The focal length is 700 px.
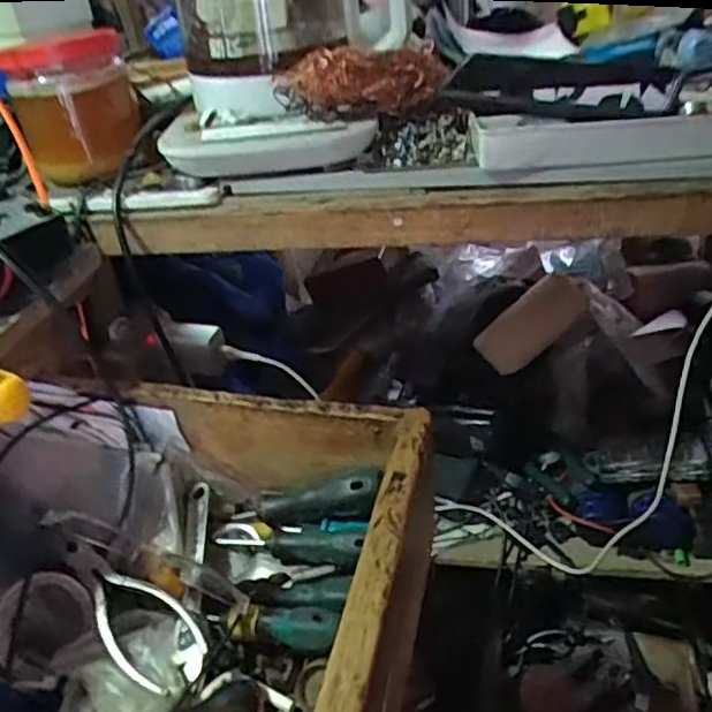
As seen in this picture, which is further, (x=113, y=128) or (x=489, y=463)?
(x=489, y=463)

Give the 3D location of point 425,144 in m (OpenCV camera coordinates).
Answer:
(0.051, -0.154, 0.512)

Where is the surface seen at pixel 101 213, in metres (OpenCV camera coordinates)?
(-0.189, -0.106, 0.522)

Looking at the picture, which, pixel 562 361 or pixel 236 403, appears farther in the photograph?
pixel 562 361

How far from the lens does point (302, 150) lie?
0.492m

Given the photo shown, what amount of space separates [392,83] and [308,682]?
397mm

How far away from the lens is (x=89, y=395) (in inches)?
19.32

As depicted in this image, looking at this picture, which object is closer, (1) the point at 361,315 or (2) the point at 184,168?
(2) the point at 184,168

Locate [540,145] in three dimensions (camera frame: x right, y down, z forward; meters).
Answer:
(0.121, -0.137, 0.458)

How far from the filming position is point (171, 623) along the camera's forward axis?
0.429 meters

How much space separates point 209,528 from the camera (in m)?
0.491

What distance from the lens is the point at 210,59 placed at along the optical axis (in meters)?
0.535

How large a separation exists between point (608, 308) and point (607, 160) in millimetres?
331

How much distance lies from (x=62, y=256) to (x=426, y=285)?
50.3cm

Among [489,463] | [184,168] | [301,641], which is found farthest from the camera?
[489,463]

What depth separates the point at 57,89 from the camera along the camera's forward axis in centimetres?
53.4

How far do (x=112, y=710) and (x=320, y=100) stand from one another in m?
0.404

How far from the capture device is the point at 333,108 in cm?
50.1

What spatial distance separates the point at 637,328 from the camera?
2.495 feet

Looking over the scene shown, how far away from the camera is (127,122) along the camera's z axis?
572 mm

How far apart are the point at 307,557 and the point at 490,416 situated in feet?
1.053

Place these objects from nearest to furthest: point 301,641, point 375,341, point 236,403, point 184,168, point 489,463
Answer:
1. point 301,641
2. point 236,403
3. point 184,168
4. point 489,463
5. point 375,341

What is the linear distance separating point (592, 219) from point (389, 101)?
169 millimetres
